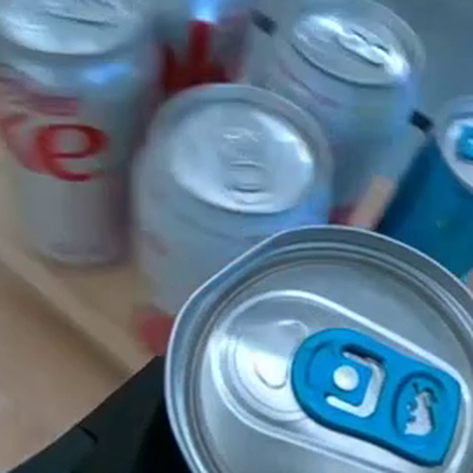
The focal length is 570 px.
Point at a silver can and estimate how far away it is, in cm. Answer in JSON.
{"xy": [344, 68], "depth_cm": 22.2}
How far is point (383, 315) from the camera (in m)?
0.093
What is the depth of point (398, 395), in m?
0.085
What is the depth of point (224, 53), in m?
0.236
